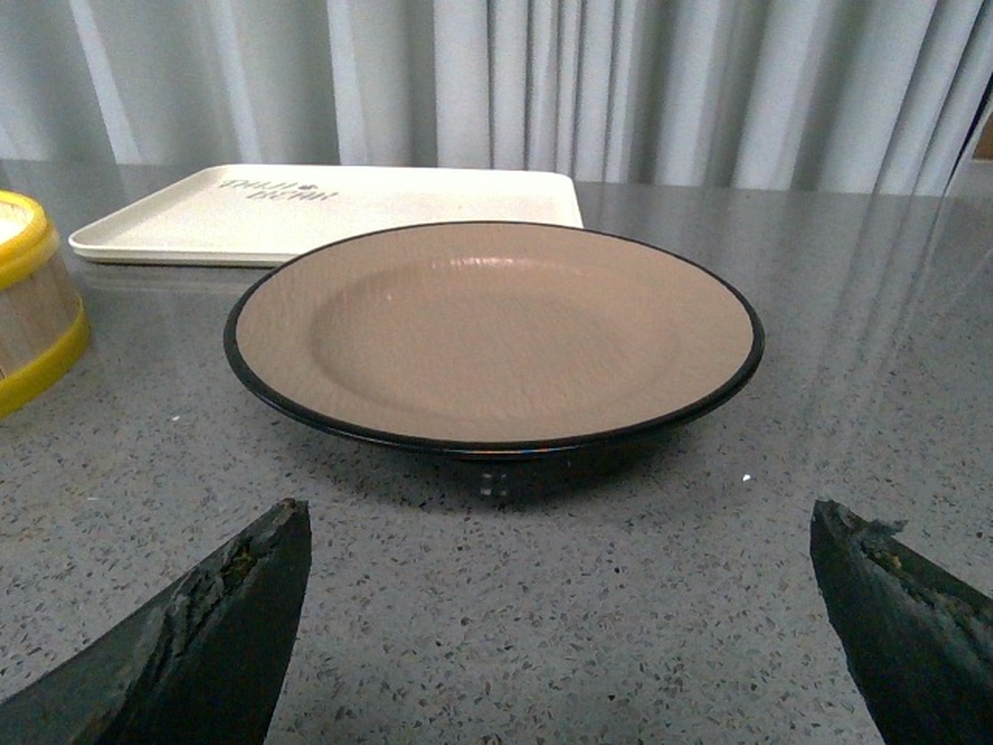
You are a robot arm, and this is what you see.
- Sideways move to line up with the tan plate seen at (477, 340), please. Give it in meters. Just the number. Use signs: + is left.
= 0.02
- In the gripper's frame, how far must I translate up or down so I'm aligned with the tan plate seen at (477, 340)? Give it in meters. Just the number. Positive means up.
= -0.06
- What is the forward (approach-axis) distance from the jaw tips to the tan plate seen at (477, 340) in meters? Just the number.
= 0.19
